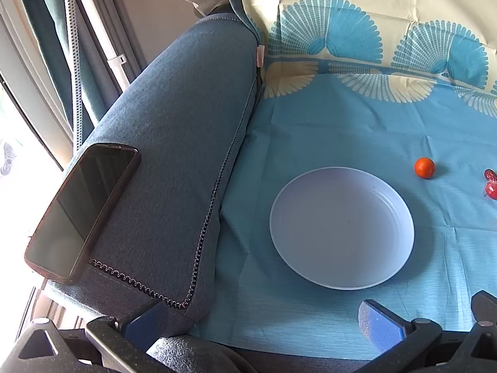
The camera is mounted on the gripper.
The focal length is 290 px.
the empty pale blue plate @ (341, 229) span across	0.201 m.
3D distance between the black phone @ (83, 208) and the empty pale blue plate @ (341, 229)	0.324 m.
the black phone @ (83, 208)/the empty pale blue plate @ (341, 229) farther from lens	The empty pale blue plate.
